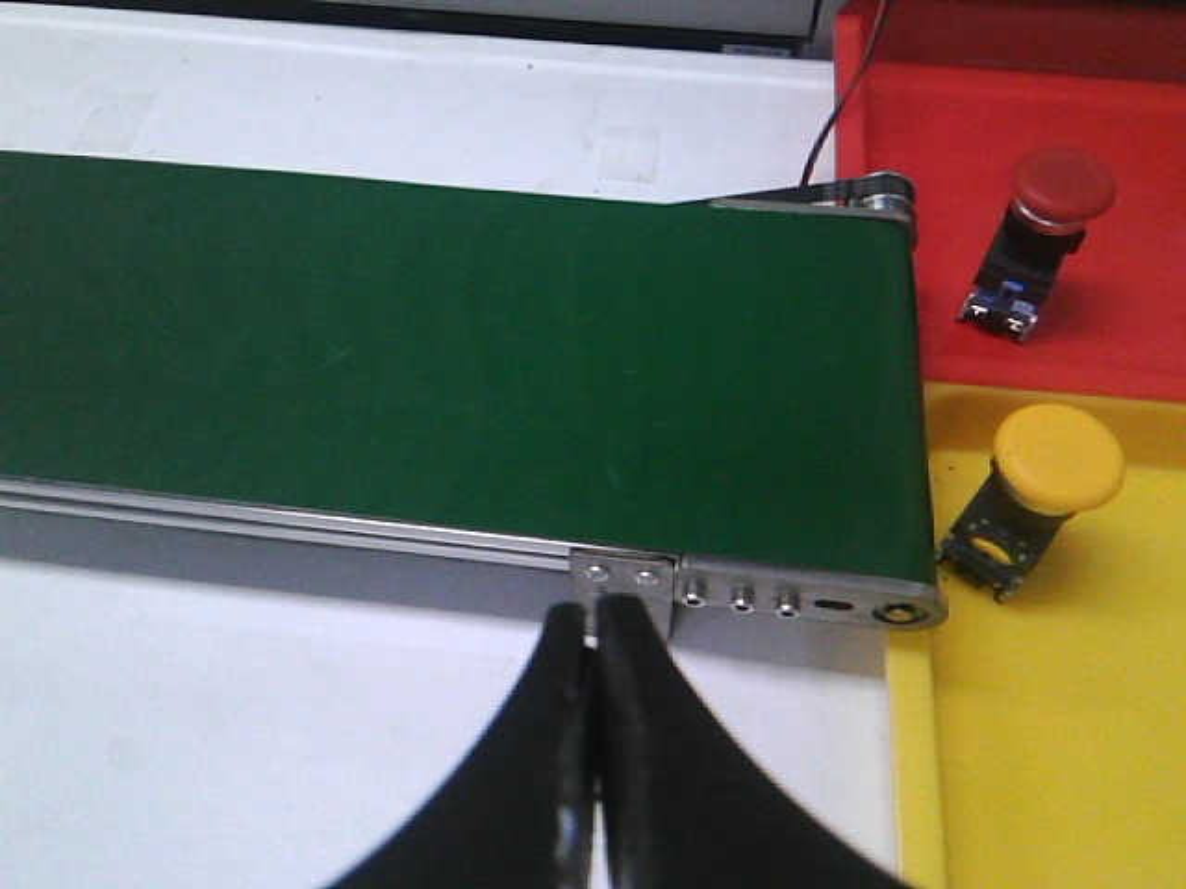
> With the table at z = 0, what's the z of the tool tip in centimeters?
The fingertips are 21.3 centimetres off the table.
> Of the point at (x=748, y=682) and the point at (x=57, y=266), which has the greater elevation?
Of the point at (x=748, y=682) and the point at (x=57, y=266), the point at (x=57, y=266) is higher.
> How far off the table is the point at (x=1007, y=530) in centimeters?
Relative to the table, the height of the point at (x=1007, y=530) is 4.5 centimetres.
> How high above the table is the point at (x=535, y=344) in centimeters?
Relative to the table, the height of the point at (x=535, y=344) is 7.2 centimetres.
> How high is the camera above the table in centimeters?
The camera is 32.9 centimetres above the table.
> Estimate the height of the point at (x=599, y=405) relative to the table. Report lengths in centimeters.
The point at (x=599, y=405) is 7.2 centimetres above the table.
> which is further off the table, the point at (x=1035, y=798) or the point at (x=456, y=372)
The one that's higher is the point at (x=456, y=372).
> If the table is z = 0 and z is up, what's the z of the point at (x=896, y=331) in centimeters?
The point at (x=896, y=331) is 7.1 centimetres above the table.
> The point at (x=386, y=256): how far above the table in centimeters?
Relative to the table, the height of the point at (x=386, y=256) is 7.2 centimetres.
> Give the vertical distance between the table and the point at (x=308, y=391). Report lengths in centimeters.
Measured up from the table, the point at (x=308, y=391) is at 7.2 centimetres.
